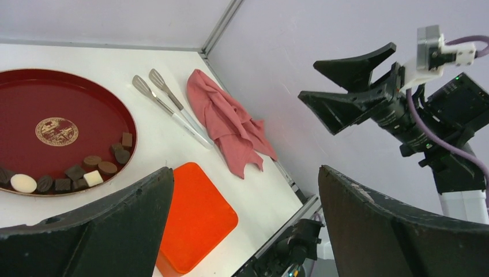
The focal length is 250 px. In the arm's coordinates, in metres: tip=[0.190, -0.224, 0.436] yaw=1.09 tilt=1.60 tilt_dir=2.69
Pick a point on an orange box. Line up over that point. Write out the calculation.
Orange box: at (202, 216)
Where the gripper would land: below the picture
Error right in the picture ~ 0.132 m
Error up in the picture ~ 0.143 m
Picture right, in the arm's axes = (cos(yaw), sin(yaw)) = (cos(1.09), sin(1.09)) = (0.462, 0.887)
Picture up, in the arm's axes = (-sin(yaw), cos(yaw)) = (-0.887, 0.462)
Move = error right * picture right + error up * picture up = 0.132 * (0.462, 0.887) + 0.143 * (-0.887, 0.462) = (-0.066, 0.183) m
Target = tip + move = (0.190, -0.224) + (-0.066, 0.183) = (0.124, -0.041) m
Length of the move = sqrt((-0.066)**2 + 0.183**2) = 0.195 m
Lined up already (within 0.02 m)? 0.195 >= 0.02, so no
